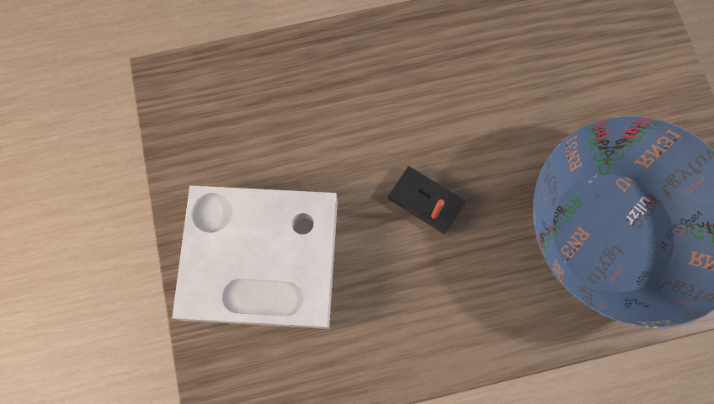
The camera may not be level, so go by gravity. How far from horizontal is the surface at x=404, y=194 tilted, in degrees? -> 0°
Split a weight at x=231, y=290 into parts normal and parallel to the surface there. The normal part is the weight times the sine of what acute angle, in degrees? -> 90°
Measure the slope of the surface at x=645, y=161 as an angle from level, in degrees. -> 55°
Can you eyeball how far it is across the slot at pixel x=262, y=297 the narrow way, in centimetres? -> 4 centimeters
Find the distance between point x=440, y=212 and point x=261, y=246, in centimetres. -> 22 centimeters
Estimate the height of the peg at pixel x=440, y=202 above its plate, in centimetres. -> 6 centimeters
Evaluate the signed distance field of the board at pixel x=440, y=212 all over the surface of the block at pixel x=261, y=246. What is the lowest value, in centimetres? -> 6 centimeters
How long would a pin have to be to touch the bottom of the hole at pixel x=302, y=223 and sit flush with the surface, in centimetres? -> 3 centimeters
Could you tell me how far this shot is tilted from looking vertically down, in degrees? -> 15°
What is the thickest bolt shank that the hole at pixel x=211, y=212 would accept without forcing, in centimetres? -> 5 centimeters
